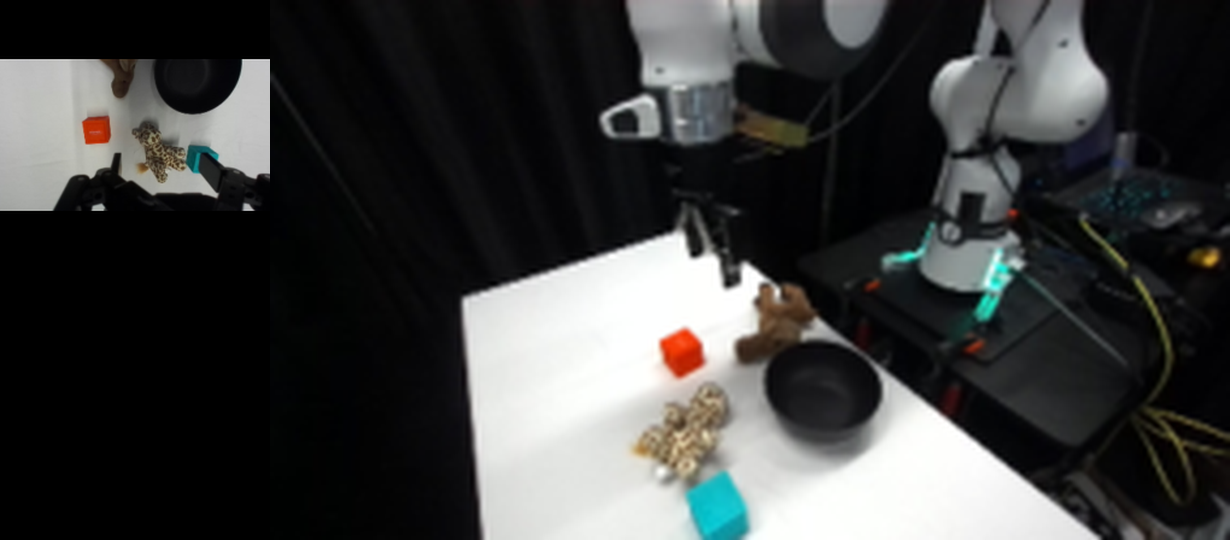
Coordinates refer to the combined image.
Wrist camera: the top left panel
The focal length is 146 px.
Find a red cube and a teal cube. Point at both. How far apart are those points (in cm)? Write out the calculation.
Red cube: at (96, 129), depth ≈ 33.6 cm
Teal cube: at (195, 157), depth ≈ 35.9 cm
Difference across the image ≈ 24.7 cm
Depth difference = 35.9 - 33.6 = 2.3 cm
Total distance = sqrt(difference across the image^2 + depth difference^2) = sqrt(24.7^2 + 2.3^2) = 24.8 cm
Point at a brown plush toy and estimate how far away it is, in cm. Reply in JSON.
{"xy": [122, 75], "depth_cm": 31.1}
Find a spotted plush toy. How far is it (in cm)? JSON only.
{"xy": [158, 152], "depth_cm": 35.6}
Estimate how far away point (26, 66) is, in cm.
34.3
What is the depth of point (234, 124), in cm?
39.1
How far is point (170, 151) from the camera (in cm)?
35.3
